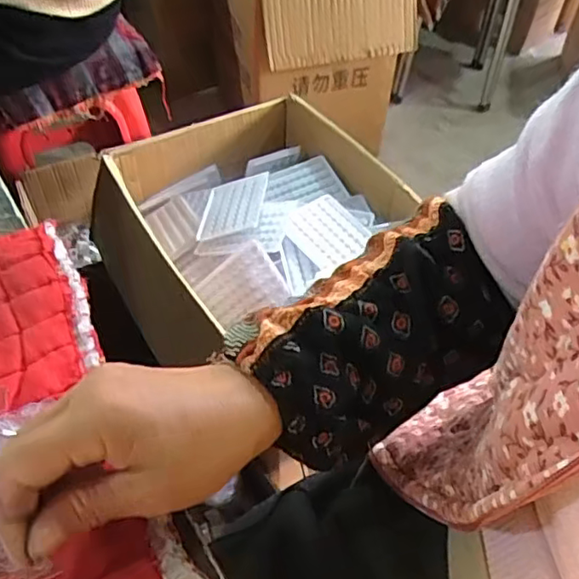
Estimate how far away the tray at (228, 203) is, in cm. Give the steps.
Edge pixels: (197, 241), (268, 173)
Physical size ≈ 13.9 cm
Apparent size = √((268 − 197)² + (241 − 173)²) = 98 px
Focal length ≈ 600 px
Distance from the camera = focal length × physical size / apparent size = 600 × 13.9 / 98 = 85.1 cm
